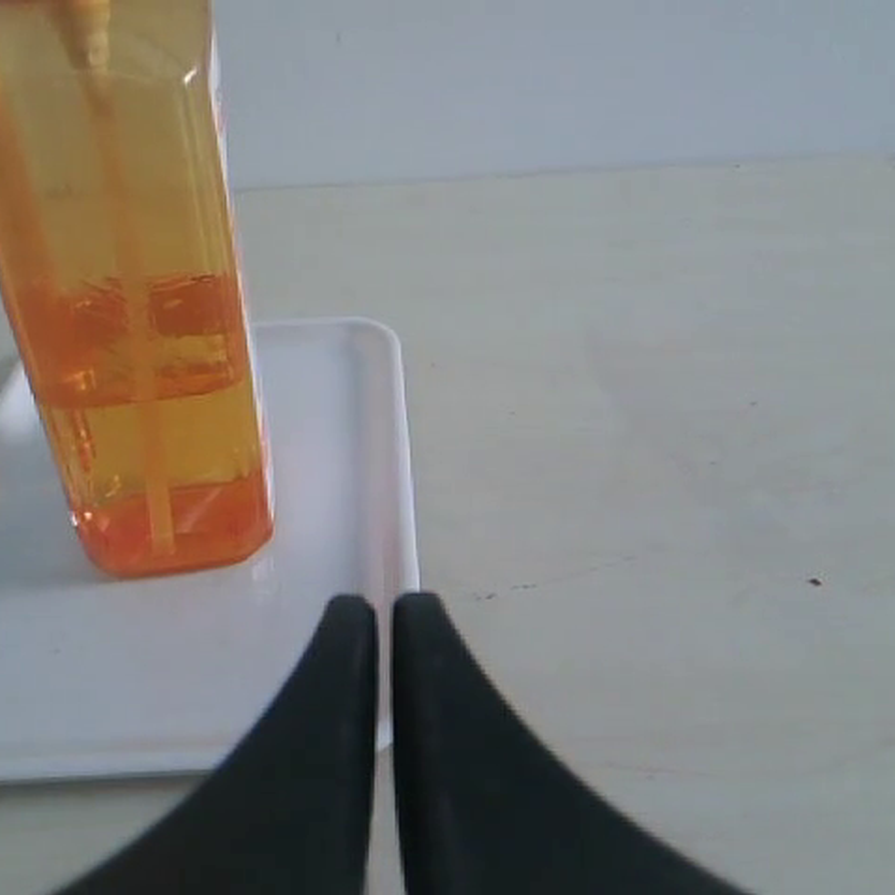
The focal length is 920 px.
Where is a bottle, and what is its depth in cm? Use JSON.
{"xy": [81, 102], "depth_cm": 25.6}
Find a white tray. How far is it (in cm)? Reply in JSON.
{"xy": [14, 663], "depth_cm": 33.3}
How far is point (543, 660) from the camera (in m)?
0.323
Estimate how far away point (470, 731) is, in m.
0.084
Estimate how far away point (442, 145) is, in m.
0.646
